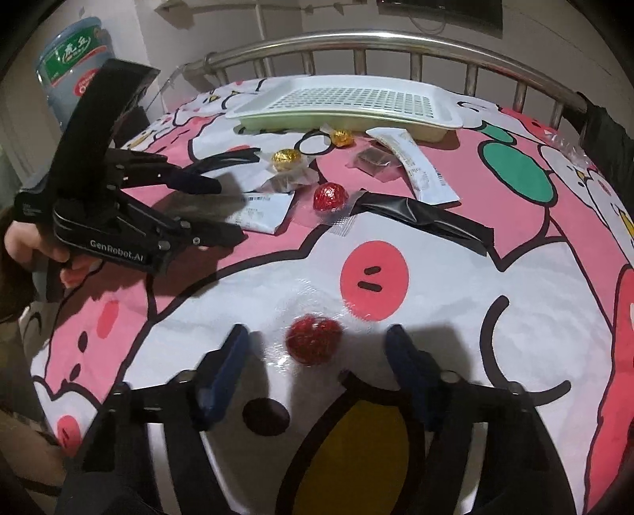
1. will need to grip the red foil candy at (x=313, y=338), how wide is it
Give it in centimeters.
2.8 cm
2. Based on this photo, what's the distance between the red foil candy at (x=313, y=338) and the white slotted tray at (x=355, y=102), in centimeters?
35.3 cm
